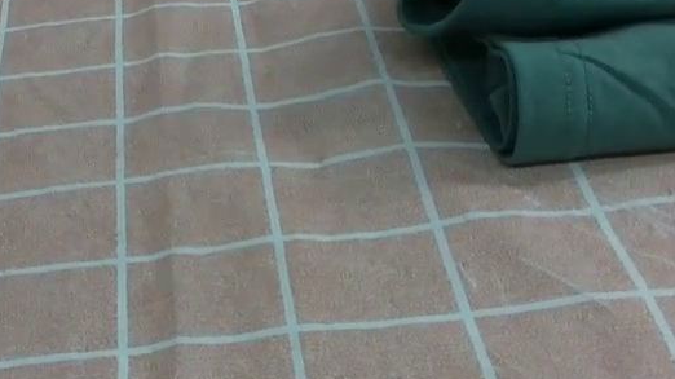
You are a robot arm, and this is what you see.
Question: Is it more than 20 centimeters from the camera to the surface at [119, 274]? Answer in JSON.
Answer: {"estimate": true}

